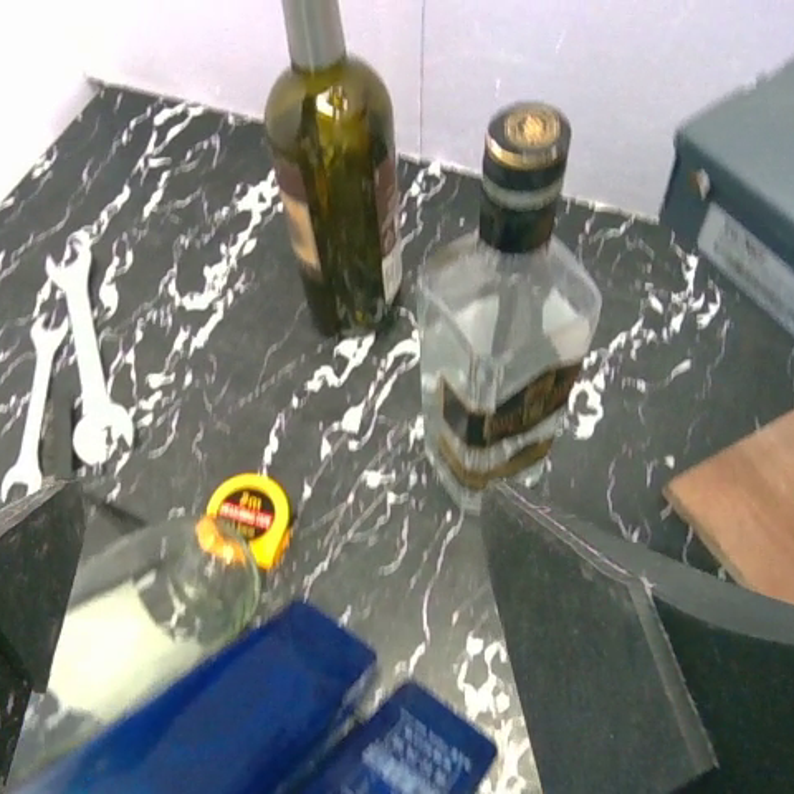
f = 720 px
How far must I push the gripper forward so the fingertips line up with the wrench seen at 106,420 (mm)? approx. 262 mm
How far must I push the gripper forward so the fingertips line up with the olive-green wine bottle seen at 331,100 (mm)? approx. 287 mm
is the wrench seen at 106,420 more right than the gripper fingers nope
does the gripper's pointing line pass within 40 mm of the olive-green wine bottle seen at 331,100 nope
